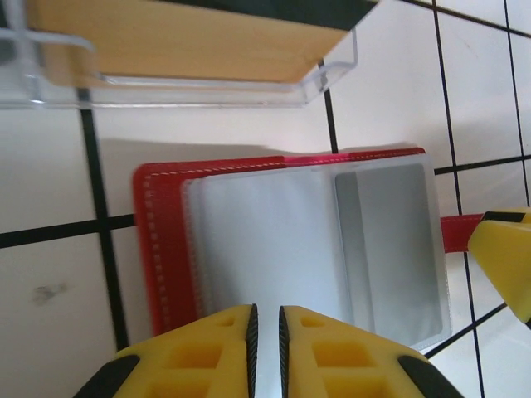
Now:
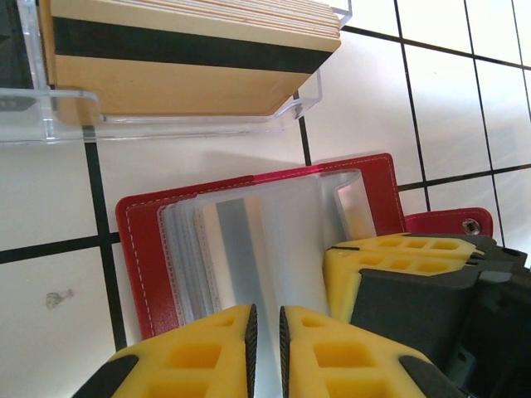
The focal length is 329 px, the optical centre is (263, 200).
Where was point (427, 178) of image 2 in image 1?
[458, 163]
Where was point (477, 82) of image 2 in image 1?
[511, 59]
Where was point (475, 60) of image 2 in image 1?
[510, 35]
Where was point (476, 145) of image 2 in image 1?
[509, 128]
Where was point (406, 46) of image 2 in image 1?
[439, 13]
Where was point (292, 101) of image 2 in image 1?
[317, 70]
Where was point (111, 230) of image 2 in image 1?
[112, 214]
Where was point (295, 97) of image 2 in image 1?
[321, 65]
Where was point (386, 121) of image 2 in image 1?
[416, 98]
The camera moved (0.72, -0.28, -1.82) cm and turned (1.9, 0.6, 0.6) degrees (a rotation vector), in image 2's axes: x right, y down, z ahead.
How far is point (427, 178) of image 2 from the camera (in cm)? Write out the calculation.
In image 1: (458, 163)
Lens distortion: small
Corrected for the turn = (458, 163) rotated by (-1.9, -0.6, -0.6) degrees = (452, 172)
Shift in x = 452 − 427 = 25 px
Pixels from centre = 452 − 263 = 189 px
Depth = (focal length × move right − pixels from centre × move ahead) / shift = (329 × 0.72 − 189 × (-1.82)) / 25 = (236.88 − (-343.98)) / 25 = 580.86 / 25 = 23.2 cm
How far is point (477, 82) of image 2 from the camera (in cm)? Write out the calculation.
In image 1: (511, 59)
Lens distortion: small
Corrected for the turn = (511, 59) rotated by (-1.9, -0.6, -0.6) degrees = (501, 70)
Shift in x = 501 − 477 = 24 px
Pixels from centre = 501 − 263 = 238 px
Depth = (focal length × move right − pixels from centre × move ahead) / shift = (329 × 0.72 − 238 × (-1.82)) / 24 = (236.88 − (-433.16)) / 24 = 670.04 / 24 = 27.9 cm
